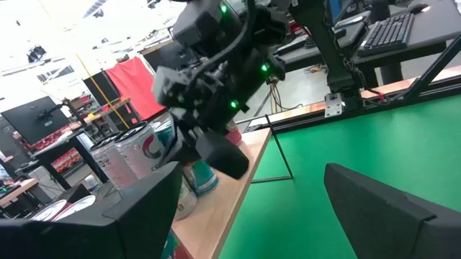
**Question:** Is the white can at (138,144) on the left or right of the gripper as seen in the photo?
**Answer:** Hmm, left.

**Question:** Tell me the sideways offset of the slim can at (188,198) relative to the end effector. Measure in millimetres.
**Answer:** For the slim can at (188,198): 82 mm to the left.

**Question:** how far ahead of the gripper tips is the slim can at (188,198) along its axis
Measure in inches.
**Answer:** Still 8.5 in.

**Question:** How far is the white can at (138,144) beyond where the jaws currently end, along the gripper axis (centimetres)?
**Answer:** Something like 19.7 cm.

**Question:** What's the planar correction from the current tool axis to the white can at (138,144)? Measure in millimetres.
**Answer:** The in-plane displacement from the gripper axis to the white can at (138,144) amounts to 140 mm to the left and 71 mm down.

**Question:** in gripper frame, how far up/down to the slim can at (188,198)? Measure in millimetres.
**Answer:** The TCP, moving up or down in the tool frame to center on the slim can at (188,198), needs to go 171 mm down.

